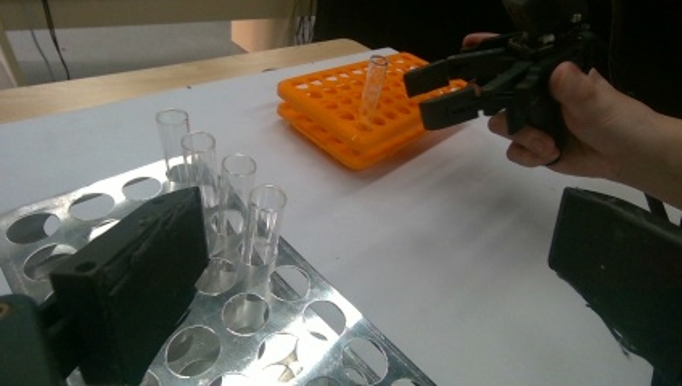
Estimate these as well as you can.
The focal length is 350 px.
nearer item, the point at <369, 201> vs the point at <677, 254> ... The point at <677, 254>
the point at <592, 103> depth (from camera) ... 249 millimetres
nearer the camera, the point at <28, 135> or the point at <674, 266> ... The point at <674, 266>
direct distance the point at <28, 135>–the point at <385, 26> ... 1286 millimetres
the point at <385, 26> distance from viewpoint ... 1349 millimetres
